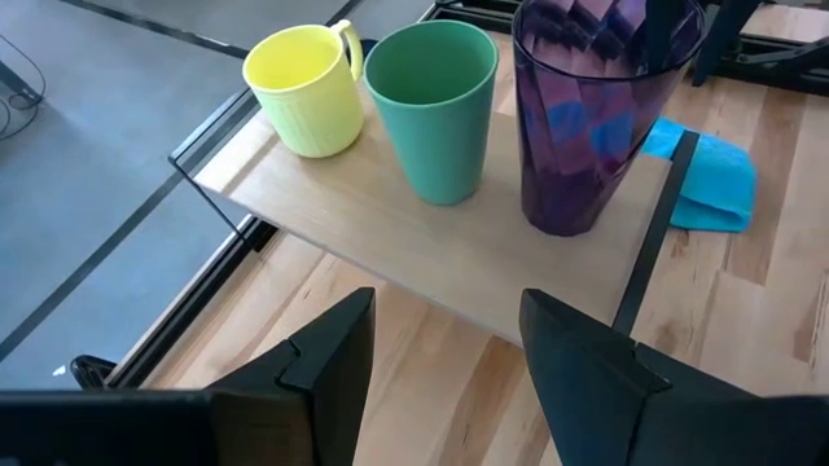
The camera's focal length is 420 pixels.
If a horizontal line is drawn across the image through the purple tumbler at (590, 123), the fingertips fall below it.
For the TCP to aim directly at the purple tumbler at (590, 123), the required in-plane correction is 3.1 inches right and 1.4 inches up.
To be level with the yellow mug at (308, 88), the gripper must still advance 9.9 inches.
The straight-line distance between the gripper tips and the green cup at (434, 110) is 6.5 inches.
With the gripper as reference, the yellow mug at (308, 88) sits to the left.
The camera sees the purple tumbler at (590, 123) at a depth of 8.4 inches.
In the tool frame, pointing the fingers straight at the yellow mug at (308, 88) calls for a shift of 3.8 inches left and 2.1 inches up.
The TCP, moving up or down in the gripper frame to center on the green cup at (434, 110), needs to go 1.6 inches up.
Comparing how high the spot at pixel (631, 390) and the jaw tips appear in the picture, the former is lower.
